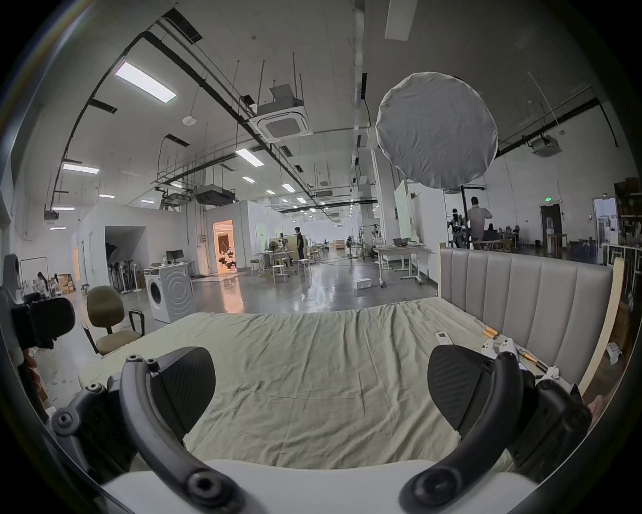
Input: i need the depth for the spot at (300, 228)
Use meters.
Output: about 8.033 m
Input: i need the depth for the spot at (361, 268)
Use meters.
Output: about 5.831 m
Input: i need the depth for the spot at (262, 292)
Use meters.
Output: about 4.148 m
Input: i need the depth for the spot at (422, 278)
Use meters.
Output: about 3.546 m
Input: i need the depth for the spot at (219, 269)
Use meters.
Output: about 7.356 m
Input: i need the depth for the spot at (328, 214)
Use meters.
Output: about 8.001 m
